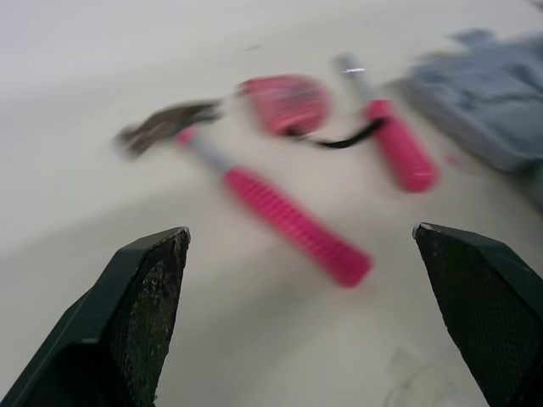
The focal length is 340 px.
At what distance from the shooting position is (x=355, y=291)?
0.159 meters

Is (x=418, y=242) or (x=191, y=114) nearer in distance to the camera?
(x=418, y=242)

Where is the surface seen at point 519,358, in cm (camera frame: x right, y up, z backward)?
(4.5, -2.8, -6.1)

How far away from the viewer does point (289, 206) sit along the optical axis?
181mm

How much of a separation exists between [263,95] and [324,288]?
0.475 feet

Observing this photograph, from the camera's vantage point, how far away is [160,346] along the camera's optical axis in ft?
0.250

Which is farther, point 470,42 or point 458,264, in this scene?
point 470,42

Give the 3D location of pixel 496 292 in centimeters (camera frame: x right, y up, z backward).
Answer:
(4.4, -1.8, -6.7)

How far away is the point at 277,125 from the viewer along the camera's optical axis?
22.1 cm

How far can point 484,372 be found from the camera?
2.80 inches

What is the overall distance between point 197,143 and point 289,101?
0.241 ft

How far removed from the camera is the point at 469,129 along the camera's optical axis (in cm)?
23.8

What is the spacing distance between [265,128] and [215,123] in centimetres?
3.2

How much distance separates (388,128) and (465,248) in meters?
0.167

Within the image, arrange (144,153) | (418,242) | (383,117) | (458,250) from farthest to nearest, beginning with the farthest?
(383,117) → (144,153) → (418,242) → (458,250)

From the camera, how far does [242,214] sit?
7.11 inches

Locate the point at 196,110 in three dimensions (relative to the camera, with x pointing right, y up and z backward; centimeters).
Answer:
(-5.2, 6.1, -22.1)

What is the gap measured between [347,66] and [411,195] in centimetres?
13.3

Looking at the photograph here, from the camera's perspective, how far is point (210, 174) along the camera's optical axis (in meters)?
0.194

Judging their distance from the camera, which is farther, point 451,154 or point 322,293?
point 451,154

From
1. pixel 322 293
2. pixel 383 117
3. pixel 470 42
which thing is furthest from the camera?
pixel 470 42

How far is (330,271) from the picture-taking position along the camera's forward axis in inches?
6.45
